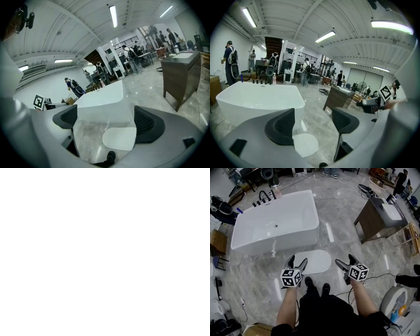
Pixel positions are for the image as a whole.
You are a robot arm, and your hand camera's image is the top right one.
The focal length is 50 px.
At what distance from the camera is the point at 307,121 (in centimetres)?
88.7

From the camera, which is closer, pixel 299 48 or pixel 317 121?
pixel 317 121

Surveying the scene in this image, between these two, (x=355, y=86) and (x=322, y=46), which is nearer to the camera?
(x=322, y=46)

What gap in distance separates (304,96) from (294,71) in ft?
6.278

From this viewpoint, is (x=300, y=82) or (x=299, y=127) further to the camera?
(x=300, y=82)

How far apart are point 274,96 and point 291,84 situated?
2.215 metres

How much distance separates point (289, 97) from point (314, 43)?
3.491m

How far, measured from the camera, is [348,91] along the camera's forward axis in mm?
1117

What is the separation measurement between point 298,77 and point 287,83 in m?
1.175

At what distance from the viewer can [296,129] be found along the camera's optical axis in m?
0.667

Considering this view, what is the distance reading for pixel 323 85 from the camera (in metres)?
4.230

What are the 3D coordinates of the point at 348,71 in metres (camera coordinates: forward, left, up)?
(4.079, -3.270, 1.264)

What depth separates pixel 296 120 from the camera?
1.967 feet

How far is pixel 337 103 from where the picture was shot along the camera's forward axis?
3.346 feet

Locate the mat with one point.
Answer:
[306, 145]

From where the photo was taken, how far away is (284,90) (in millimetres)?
826

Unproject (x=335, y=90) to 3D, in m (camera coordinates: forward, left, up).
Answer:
(1.097, -0.503, -0.135)

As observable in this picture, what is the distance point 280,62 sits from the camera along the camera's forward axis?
270.0cm
